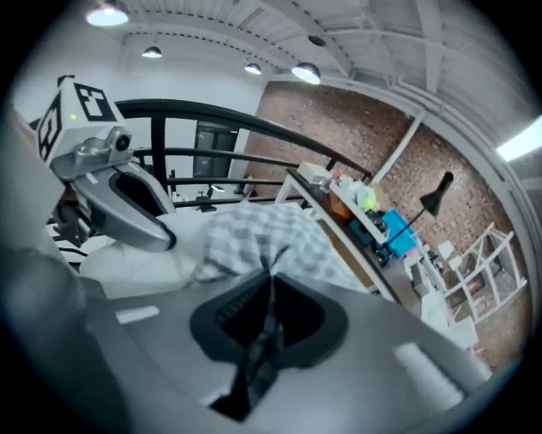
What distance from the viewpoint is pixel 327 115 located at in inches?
105.06

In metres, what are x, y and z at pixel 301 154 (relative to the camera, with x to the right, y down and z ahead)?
(0.834, -1.664, 3.525)

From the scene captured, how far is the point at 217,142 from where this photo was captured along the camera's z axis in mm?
5355

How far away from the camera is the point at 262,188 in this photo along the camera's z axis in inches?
202.37

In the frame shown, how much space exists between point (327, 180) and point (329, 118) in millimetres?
2966

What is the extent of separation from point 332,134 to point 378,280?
10.727ft

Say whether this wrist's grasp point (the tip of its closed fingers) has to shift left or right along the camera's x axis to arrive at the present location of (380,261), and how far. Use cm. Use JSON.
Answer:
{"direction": "right", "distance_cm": 53.4}

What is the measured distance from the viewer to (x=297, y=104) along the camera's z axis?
10.907 feet

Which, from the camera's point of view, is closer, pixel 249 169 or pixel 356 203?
pixel 356 203

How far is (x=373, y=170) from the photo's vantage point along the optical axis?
207.7cm

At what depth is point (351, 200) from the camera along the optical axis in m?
0.567

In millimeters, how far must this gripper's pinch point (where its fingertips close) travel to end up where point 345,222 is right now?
647

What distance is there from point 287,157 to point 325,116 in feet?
5.514

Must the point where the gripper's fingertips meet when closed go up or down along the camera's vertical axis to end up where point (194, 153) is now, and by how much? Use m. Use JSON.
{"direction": "up", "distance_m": 0.356}

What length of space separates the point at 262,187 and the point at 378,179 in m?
3.997

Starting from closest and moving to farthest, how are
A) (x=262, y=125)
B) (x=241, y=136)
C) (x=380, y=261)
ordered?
(x=380, y=261)
(x=262, y=125)
(x=241, y=136)

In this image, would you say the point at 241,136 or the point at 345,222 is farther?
the point at 241,136

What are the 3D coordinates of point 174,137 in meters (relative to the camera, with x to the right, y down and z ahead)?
(-3.720, -2.804, 3.758)

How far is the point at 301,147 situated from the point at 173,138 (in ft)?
15.446

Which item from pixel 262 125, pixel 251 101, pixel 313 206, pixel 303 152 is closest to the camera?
pixel 262 125

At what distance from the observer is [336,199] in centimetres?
65.5

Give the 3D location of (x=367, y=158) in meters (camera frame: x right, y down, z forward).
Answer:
(1.925, -1.087, 2.146)

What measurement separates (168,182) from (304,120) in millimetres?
3957

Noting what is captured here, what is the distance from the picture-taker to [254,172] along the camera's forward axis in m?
5.617

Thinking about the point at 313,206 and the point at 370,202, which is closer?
the point at 370,202

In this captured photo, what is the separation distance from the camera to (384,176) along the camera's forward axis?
1.916 meters

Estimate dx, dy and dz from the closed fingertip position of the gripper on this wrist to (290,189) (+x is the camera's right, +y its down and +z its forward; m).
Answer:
(0.137, -0.217, 0.830)
